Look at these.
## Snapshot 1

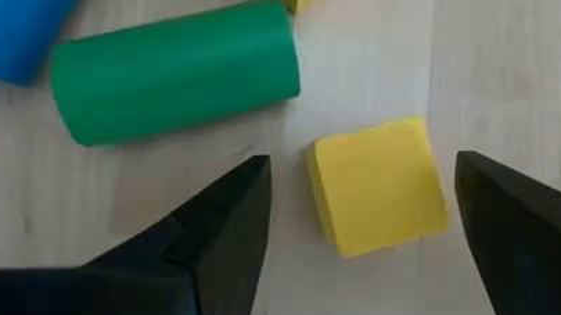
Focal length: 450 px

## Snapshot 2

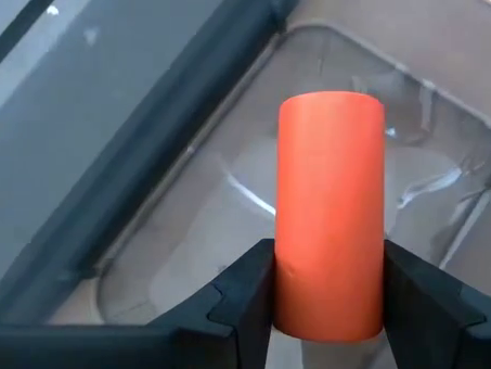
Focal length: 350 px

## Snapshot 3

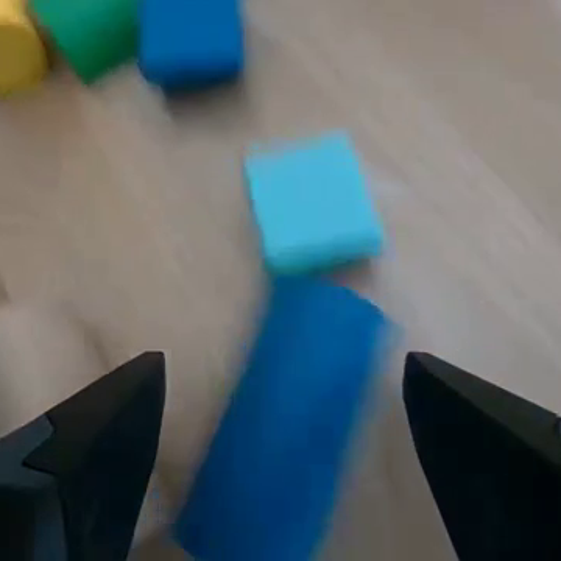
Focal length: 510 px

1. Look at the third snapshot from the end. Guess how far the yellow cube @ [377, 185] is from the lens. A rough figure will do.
Roughly 112 mm from the viewpoint.
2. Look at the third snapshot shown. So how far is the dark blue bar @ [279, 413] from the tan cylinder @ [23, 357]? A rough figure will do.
Roughly 61 mm in a straight line.
